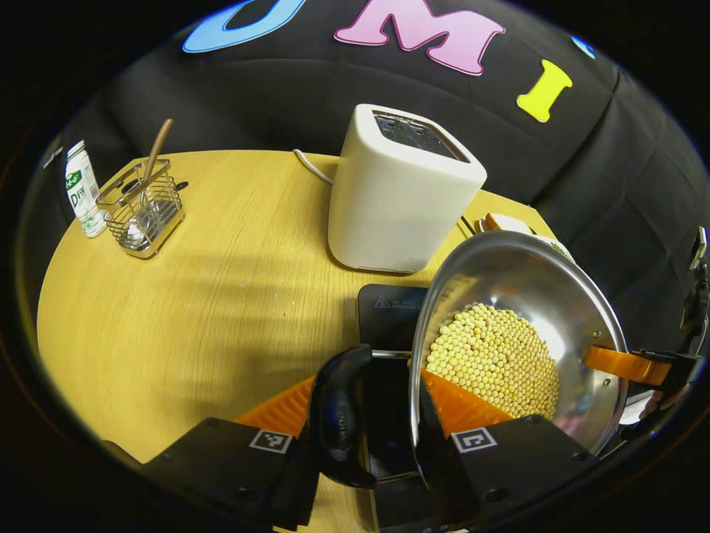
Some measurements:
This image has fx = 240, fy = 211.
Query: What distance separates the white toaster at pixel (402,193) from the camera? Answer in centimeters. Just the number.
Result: 19.1
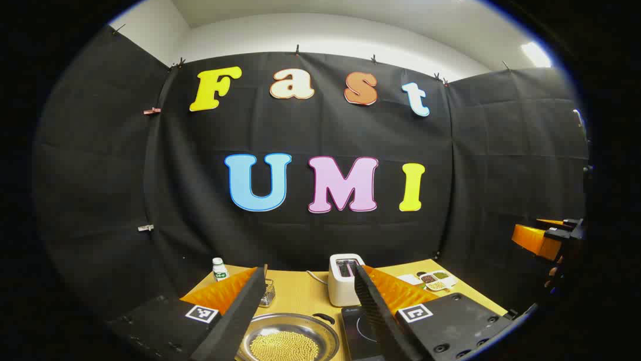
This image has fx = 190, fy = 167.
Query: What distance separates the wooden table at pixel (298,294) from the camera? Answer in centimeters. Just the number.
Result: 64.7
